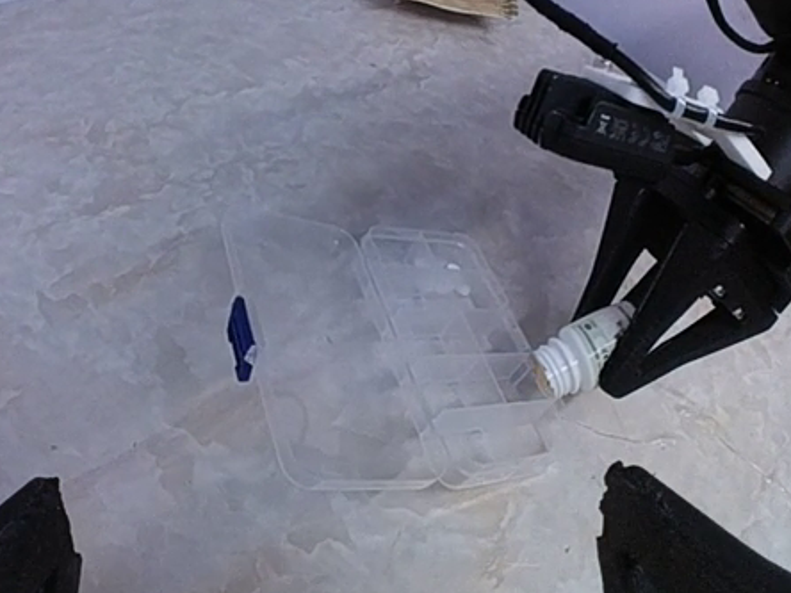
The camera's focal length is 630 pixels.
Compared with the fingertips, the white bottle at (569, 362) sits off to the side by 4 in to the right.
Right now, the container at (383, 349) is 7 in from the gripper tips.
